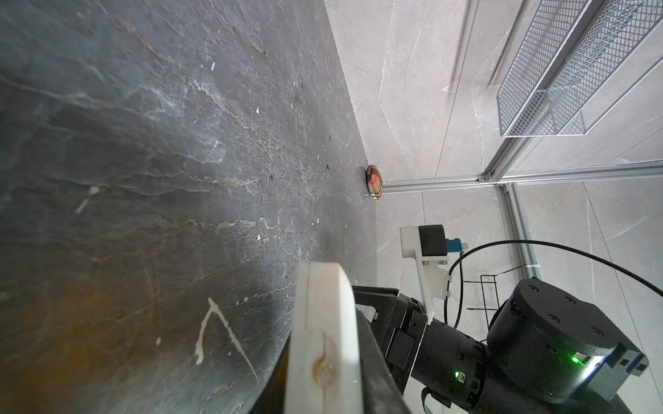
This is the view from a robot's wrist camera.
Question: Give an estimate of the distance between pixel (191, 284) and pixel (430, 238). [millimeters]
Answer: 220 millimeters.

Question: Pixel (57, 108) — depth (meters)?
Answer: 0.064 meters.

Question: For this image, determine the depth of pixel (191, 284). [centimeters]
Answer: 10.1 centimeters.

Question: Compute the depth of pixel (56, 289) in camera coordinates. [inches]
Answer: 2.4 inches.

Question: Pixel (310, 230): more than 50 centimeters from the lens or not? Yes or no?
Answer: No.

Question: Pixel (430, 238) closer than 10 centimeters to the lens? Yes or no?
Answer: No.

